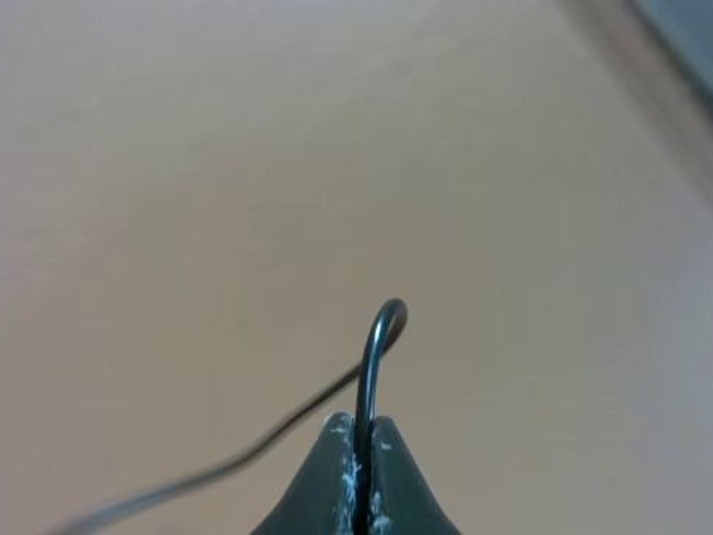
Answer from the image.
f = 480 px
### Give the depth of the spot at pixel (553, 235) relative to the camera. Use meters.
0.34 m

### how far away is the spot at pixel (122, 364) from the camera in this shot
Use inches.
12 in

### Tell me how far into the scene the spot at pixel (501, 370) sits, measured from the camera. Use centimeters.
35 cm

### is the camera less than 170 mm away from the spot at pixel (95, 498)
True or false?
False

